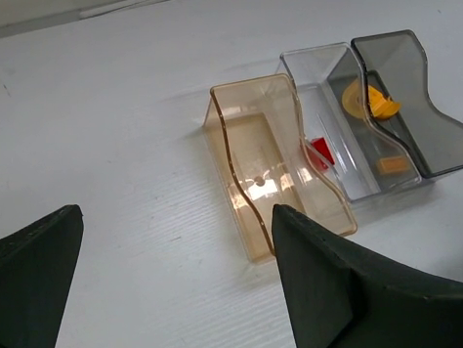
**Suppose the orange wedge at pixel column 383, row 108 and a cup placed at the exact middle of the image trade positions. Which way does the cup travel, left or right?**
Right.

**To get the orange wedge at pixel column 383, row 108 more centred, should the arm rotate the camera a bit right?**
Yes.

